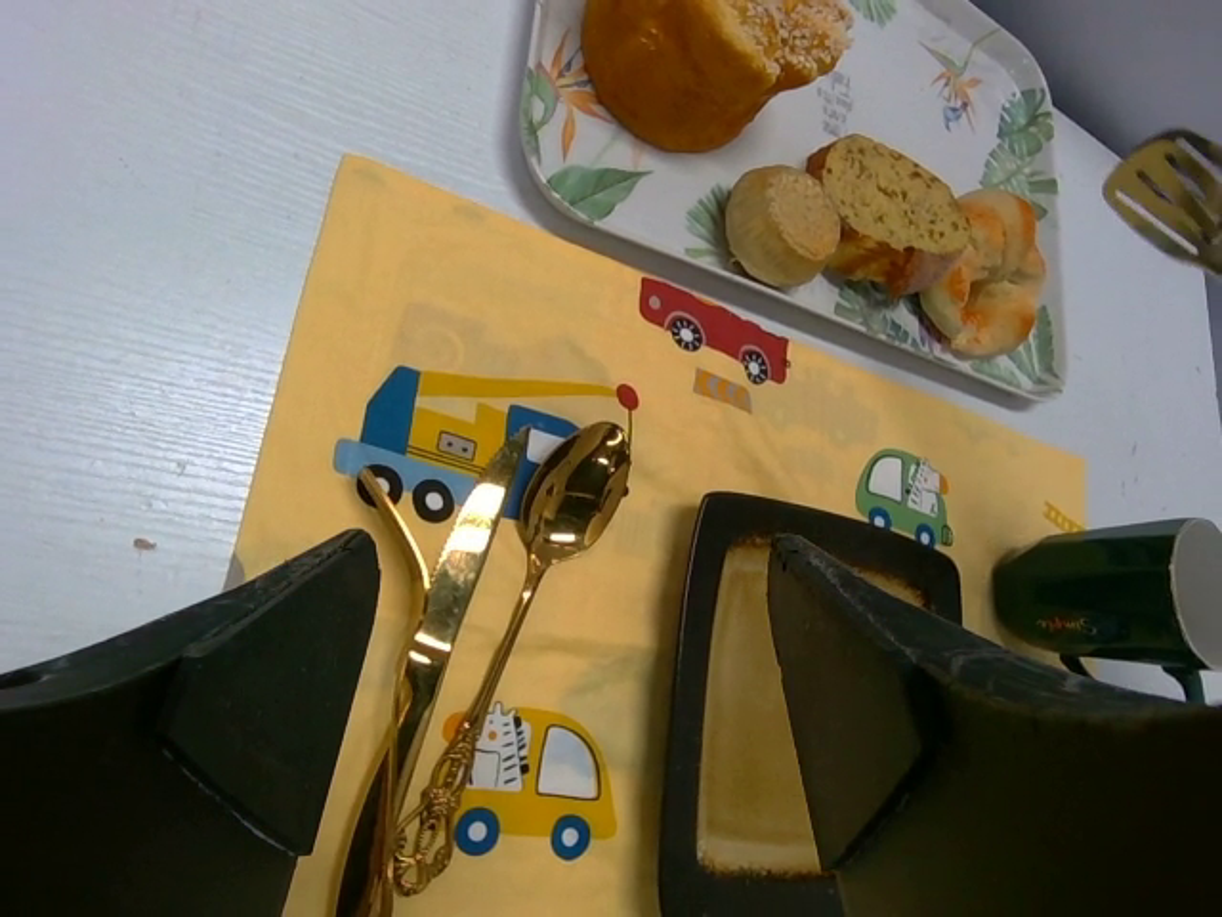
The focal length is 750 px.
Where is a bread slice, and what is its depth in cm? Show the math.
Location: (905, 230)
Endpoints: (875, 142), (909, 293)
Size in pixels = √((909 − 875)² + (293 − 142)²) = 155 px
Physical size ≈ 9.2 cm
Depth = focal length × physical size ÷ size in pixels = 750 × 9.2 ÷ 155 = 44.5 cm
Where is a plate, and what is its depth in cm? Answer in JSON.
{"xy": [936, 81], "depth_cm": 55.0}
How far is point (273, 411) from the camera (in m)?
0.292
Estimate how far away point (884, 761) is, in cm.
8.8
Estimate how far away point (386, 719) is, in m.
0.293
